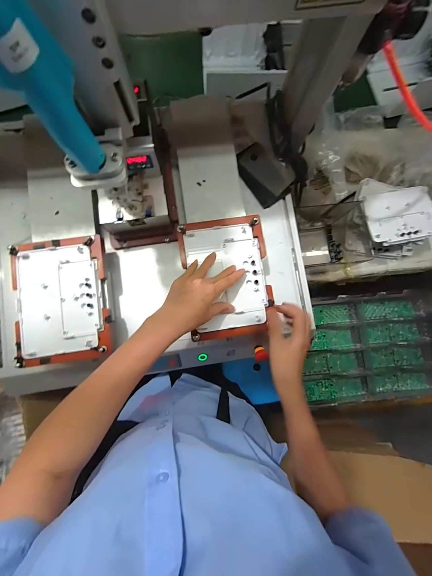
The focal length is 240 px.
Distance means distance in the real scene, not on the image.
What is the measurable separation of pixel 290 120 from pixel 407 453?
5.645 ft

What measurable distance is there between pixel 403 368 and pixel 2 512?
1031 mm

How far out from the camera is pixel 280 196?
0.532 m

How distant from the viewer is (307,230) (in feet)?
2.140

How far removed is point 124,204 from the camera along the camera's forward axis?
1.231ft

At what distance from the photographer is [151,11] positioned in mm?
699

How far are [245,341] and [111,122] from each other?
42.2 centimetres

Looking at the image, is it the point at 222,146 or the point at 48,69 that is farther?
the point at 222,146

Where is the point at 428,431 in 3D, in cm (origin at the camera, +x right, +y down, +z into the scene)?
(106.5, 71.9, 122.2)

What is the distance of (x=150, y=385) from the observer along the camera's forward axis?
0.544 m

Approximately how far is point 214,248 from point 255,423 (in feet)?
1.116

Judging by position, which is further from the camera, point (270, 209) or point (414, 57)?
point (414, 57)

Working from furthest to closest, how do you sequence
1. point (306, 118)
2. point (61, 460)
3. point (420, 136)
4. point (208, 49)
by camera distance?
point (208, 49), point (420, 136), point (306, 118), point (61, 460)

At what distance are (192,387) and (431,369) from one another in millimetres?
830

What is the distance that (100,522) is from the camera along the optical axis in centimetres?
18.7

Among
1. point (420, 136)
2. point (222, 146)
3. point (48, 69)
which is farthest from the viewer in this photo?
point (420, 136)

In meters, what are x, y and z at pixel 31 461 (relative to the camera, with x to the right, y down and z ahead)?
(-0.206, 0.193, 0.272)

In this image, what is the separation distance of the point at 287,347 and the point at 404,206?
19.89 inches

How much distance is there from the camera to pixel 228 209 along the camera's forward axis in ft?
1.637

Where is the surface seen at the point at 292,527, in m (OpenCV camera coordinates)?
(0.062, 0.193, 0.196)

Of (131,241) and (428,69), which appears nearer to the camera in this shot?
(131,241)

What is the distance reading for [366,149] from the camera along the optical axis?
67.1cm

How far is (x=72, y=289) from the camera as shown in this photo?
1.436 feet
